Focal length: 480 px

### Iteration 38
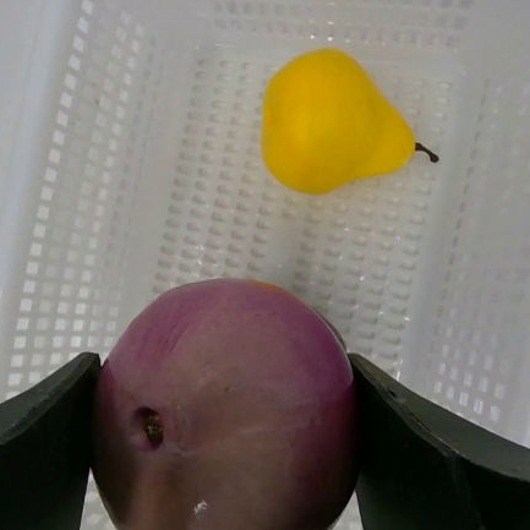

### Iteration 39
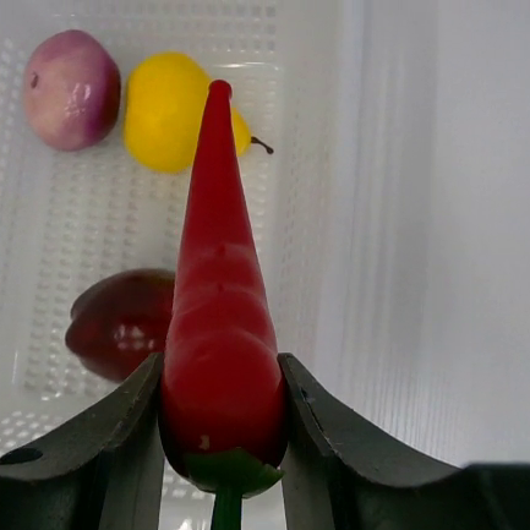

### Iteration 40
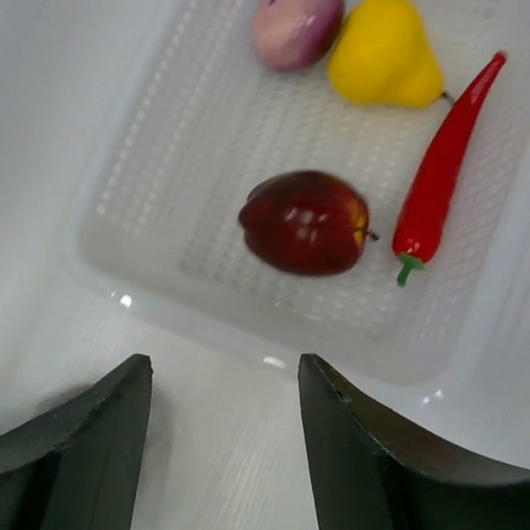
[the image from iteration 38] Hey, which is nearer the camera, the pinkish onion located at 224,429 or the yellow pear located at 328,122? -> pinkish onion
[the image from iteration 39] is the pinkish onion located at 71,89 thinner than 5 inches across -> Yes
